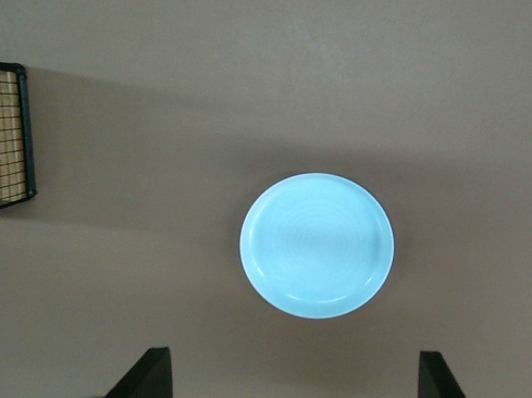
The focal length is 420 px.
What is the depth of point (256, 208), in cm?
49.9
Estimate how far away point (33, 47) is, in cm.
47.6
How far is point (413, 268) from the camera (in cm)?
53.2
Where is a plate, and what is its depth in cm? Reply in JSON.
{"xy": [316, 238], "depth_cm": 51.3}
